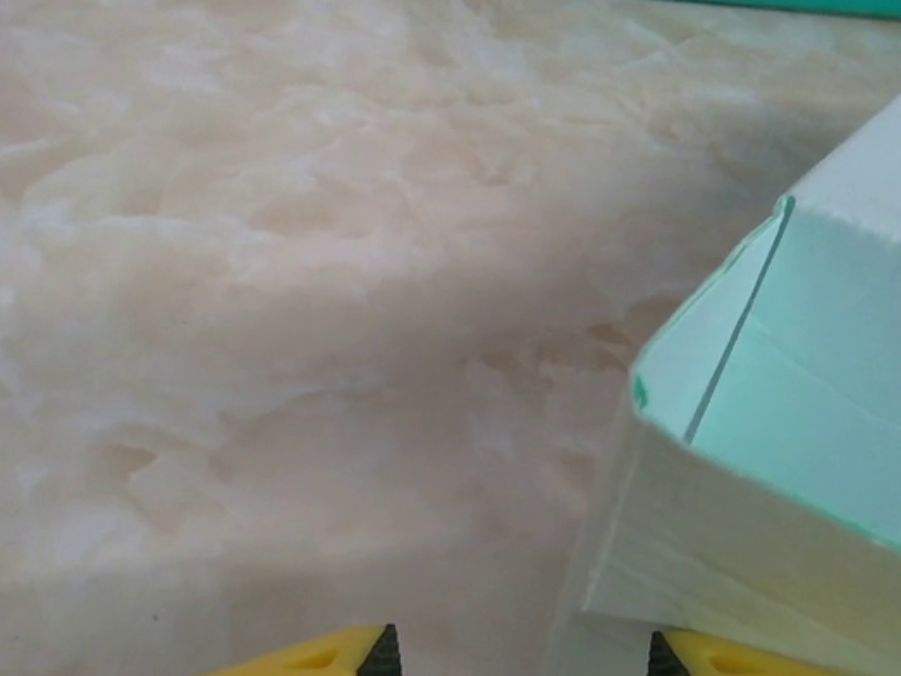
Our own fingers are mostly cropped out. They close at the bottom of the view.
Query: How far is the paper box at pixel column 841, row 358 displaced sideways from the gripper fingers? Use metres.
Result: Looks like 0.045 m to the right.
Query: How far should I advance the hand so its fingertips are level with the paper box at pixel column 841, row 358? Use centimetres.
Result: Around 2.1 cm forward.
